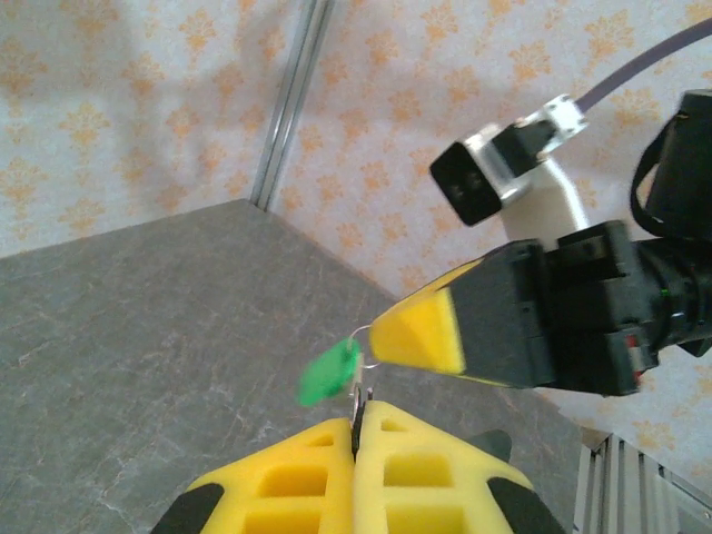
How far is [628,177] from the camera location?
1.850 ft

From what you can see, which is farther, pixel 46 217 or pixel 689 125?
pixel 46 217

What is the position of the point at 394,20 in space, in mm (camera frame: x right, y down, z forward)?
(67, -378, 664)

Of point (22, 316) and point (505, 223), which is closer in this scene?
point (505, 223)

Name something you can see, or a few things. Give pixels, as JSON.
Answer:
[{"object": "thin keyring", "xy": [361, 328]}]

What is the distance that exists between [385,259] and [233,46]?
41.5 centimetres

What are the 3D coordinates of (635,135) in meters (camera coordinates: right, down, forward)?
(0.361, -0.168, 0.548)

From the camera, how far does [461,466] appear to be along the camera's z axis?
6.7 centimetres

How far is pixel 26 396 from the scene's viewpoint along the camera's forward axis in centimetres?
39.6

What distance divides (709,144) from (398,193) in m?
0.559

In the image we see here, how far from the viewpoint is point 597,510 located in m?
0.541

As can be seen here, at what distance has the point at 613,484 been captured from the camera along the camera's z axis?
0.579 metres

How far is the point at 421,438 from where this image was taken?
0.252 ft

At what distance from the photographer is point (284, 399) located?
1.631ft

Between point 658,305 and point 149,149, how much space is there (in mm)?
618

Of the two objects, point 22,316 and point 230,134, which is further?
point 230,134

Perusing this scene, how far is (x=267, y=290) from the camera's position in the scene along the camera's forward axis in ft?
2.120

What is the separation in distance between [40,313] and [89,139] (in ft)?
0.707
